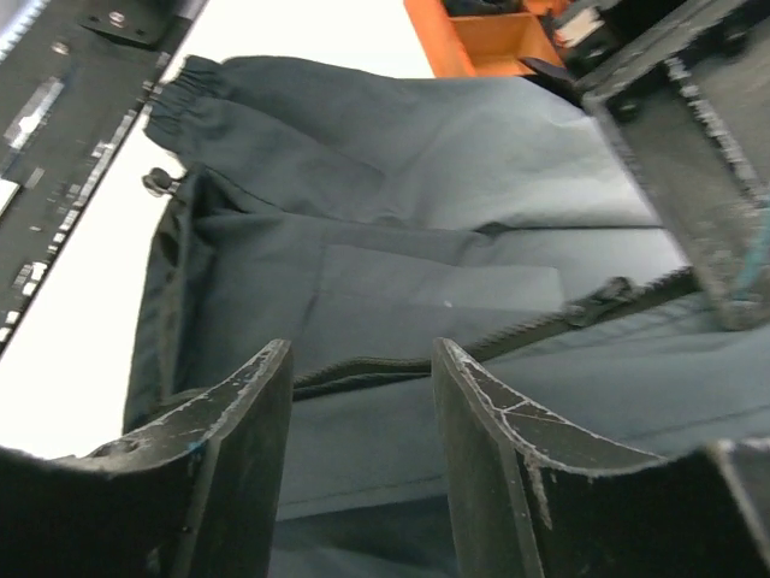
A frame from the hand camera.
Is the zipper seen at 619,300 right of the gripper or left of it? right
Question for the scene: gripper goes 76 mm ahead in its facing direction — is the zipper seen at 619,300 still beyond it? Nope
